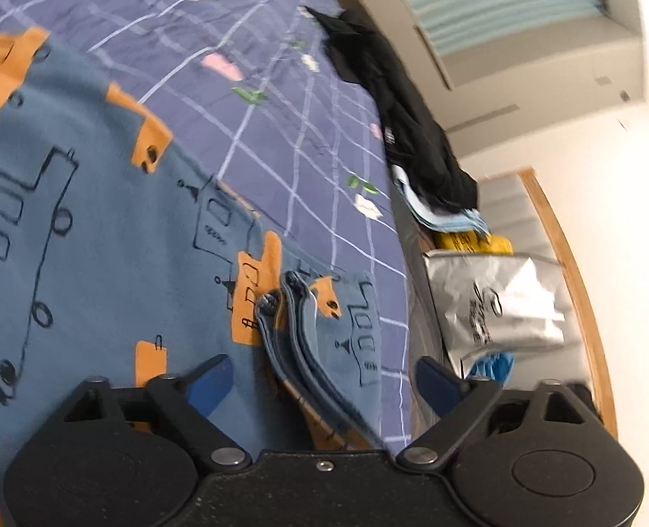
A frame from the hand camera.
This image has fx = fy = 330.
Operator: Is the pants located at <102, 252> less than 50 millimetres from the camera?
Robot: no
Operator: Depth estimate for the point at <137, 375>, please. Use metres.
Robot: 0.109 metres
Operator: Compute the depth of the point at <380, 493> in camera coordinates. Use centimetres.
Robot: 4.7 centimetres
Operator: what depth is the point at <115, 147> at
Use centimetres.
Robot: 11.9 centimetres
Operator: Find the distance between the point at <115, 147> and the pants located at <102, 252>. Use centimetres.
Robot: 4.8 centimetres
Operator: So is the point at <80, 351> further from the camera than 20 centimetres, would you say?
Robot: no
